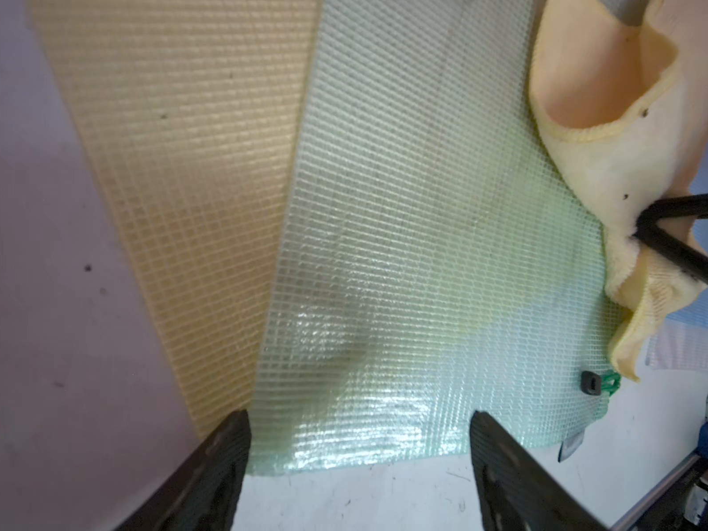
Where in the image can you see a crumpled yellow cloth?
[596,115]

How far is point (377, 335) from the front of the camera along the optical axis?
0.121 m

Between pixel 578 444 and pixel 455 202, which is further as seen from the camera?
pixel 578 444

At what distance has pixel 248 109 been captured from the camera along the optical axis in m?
0.087

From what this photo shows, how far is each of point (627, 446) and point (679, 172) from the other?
0.206 meters

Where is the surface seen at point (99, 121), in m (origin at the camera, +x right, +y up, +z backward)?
(-0.064, 0.034, -0.074)

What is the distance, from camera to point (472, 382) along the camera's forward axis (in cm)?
14.7

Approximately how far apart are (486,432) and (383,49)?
0.119 m

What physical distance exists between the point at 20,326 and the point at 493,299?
0.543ft

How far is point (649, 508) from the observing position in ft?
0.910

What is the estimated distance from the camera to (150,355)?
0.285 ft

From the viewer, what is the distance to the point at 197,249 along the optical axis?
8.8cm

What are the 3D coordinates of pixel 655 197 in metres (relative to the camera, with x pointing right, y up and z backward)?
(0.171, 0.036, -0.167)

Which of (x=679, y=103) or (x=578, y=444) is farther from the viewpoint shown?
(x=578, y=444)

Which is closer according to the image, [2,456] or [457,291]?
[2,456]

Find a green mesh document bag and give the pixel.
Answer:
(413,230)

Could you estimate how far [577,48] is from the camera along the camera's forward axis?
0.468 ft

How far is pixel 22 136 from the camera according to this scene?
2.70 inches

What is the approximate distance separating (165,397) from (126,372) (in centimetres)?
1.3
